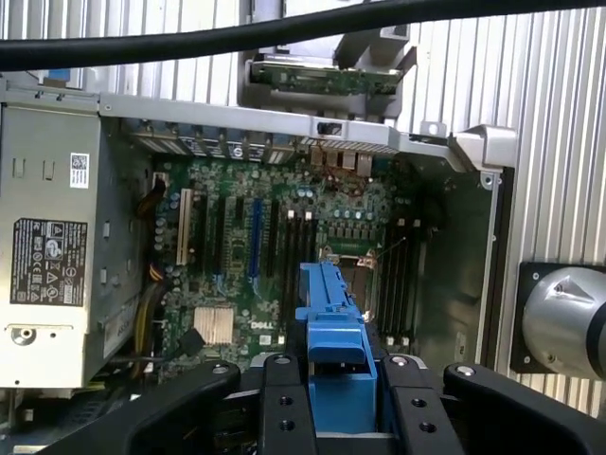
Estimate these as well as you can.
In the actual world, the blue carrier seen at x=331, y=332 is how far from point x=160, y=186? 12 in.
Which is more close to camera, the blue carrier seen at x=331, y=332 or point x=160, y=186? The blue carrier seen at x=331, y=332.
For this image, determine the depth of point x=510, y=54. 20 in.
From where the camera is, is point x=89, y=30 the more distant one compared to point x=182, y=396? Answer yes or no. Yes.
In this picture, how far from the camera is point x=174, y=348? 17 in.
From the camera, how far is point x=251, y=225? 17 in.
